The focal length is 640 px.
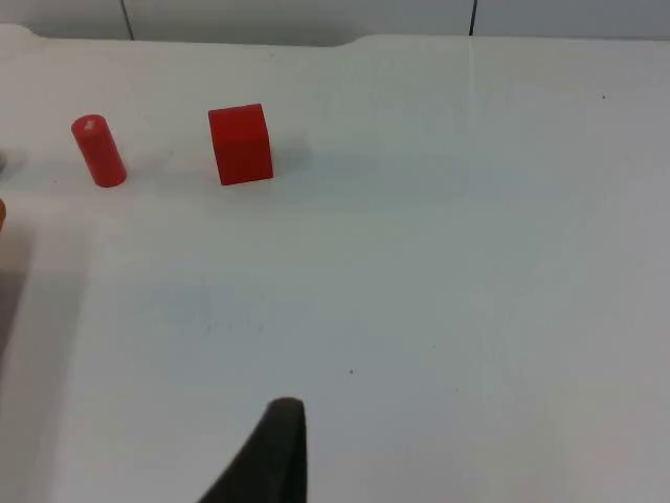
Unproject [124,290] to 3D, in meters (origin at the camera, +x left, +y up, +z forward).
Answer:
(0.163, -0.016, 0.497)

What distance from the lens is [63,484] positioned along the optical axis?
39.6 centimetres

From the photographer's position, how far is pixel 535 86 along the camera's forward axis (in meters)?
0.67

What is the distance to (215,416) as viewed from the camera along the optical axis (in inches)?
16.67

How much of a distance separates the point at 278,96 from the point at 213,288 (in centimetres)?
26.1

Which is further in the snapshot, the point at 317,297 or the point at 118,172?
the point at 118,172

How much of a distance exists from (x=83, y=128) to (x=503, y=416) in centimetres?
40.2

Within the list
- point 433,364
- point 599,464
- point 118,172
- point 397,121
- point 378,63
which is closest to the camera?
point 599,464

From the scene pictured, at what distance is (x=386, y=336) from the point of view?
1.519 ft

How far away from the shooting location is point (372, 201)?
21.98 inches

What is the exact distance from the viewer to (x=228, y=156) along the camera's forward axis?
21.69 inches

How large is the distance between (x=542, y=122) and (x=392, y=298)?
0.887ft

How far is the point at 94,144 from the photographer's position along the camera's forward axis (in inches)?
21.36

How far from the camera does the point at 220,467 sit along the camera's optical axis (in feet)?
1.31

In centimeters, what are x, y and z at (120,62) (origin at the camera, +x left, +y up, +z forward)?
(23.6, 23.0, 71.4)

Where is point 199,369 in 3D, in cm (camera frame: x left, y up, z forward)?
(9.4, -7.0, 44.8)

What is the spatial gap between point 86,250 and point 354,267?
22.0 centimetres

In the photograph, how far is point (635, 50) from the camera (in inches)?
27.91

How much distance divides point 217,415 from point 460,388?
0.16 metres

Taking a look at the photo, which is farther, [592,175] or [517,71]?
[517,71]

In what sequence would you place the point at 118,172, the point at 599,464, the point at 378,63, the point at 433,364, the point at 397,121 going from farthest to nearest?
the point at 378,63, the point at 397,121, the point at 118,172, the point at 433,364, the point at 599,464

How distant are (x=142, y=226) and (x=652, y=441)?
41.4 centimetres

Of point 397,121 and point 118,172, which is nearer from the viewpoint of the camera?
point 118,172
